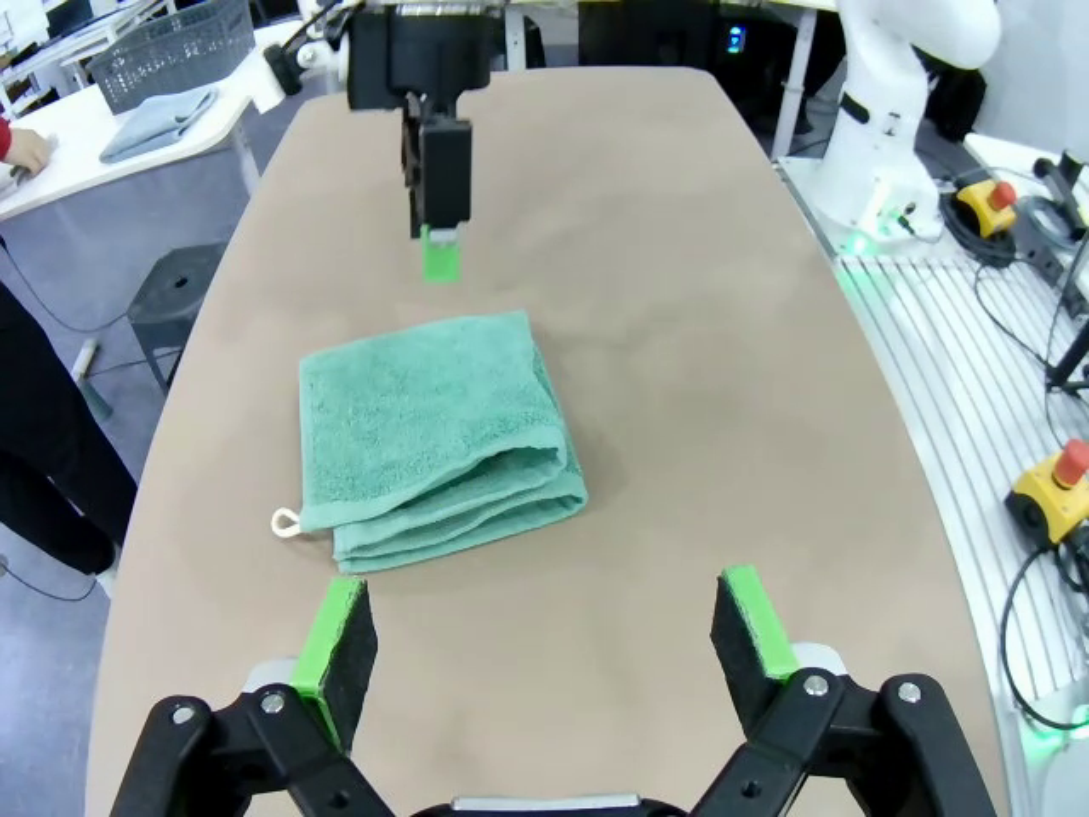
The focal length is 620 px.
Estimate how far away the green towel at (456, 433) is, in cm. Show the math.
True size ≈ 17.8 cm
Edges: (303, 472), (559, 408)
Size in pixels = √((559 - 303)² + (472 - 408)²) = 264 px
Distance from the camera = focal length × true size / size in pixels = 620 × 17.8 / 264 = 41.8 cm
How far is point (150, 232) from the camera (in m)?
2.146
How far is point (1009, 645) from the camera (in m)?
0.438
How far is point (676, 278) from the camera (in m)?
0.518
